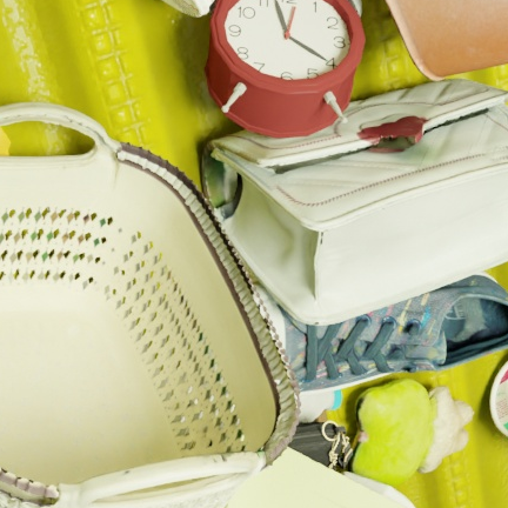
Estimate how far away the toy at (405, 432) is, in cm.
85.8
